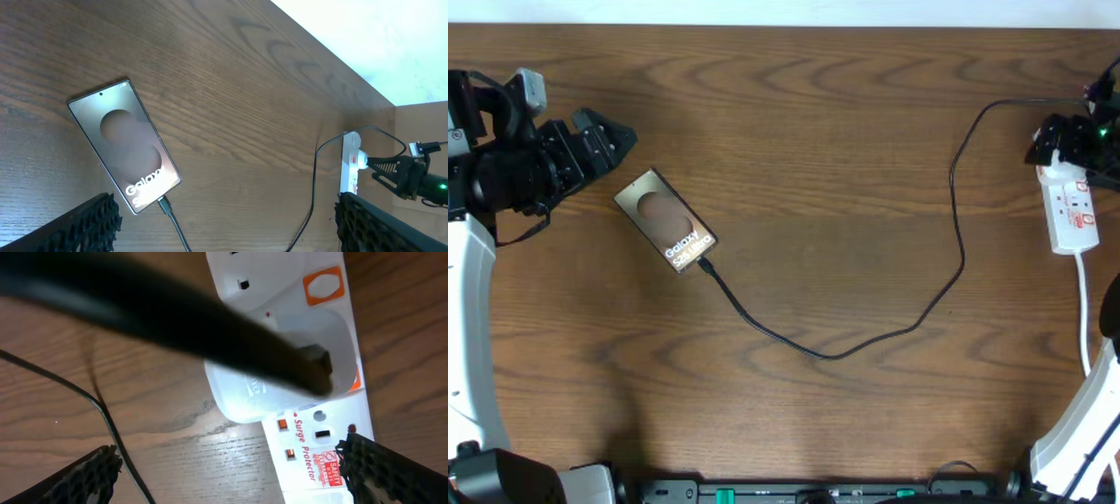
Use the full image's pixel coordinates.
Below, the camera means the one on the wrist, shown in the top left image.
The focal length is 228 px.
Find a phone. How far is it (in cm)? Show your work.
Pixel: (125, 152)
Edges: (96, 90), (160, 198)
Apparent size = √((160 − 96)² + (198 − 90)²) = 126 px
Real size ≈ 16.3 cm
Distance = focal length × real size ÷ apparent size = 228 × 16.3 ÷ 126 = 29.5 cm
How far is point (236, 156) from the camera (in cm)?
41.5
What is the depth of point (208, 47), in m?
0.389
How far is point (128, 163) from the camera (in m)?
0.294
